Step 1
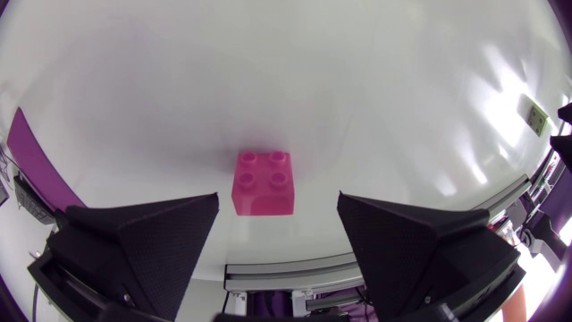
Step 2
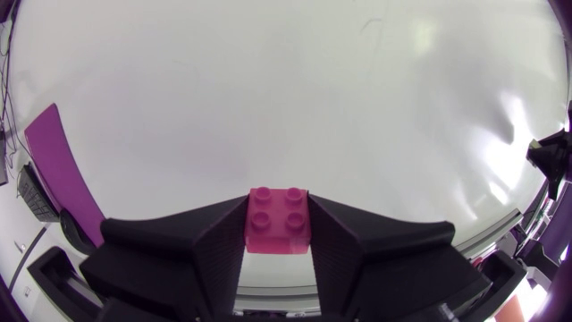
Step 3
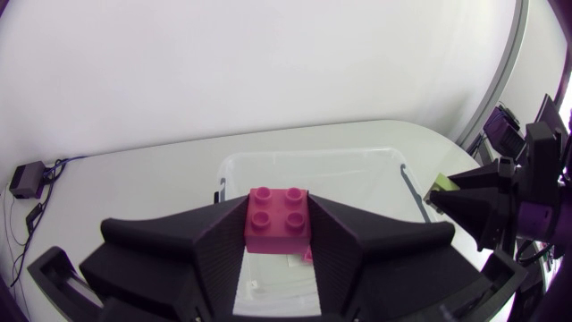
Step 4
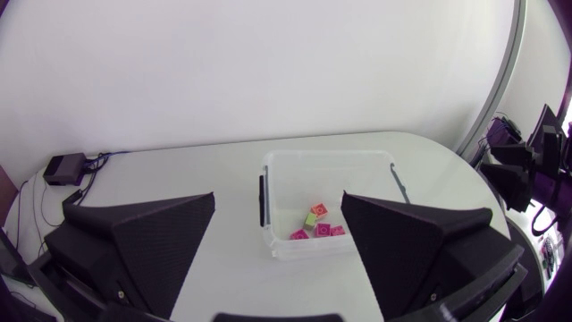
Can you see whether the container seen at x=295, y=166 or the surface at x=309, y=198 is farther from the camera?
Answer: The surface at x=309, y=198, by depth.
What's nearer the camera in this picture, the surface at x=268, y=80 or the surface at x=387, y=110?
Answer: It looks like the surface at x=268, y=80 is nearer.
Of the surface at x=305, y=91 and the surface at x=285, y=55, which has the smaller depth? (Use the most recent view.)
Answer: The surface at x=285, y=55, it seems.
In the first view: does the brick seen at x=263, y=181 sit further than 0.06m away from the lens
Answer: yes
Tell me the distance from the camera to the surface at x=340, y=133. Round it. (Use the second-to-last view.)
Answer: Somewhere near 0.59m.
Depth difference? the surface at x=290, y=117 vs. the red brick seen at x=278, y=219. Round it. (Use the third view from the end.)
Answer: Looks like 0.05m.
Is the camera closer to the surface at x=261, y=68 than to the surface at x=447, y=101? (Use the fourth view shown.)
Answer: yes
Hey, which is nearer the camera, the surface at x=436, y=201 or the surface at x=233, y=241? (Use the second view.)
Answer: That's the surface at x=233, y=241.
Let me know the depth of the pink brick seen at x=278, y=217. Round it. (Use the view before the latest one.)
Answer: About 0.09m.
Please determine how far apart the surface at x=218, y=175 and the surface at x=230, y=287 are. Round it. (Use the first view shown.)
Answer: That's roughly 0.19m.
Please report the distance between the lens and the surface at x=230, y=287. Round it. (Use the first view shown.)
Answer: 0.22m or so.
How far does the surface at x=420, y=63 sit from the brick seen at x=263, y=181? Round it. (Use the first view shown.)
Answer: Looks like 0.11m.
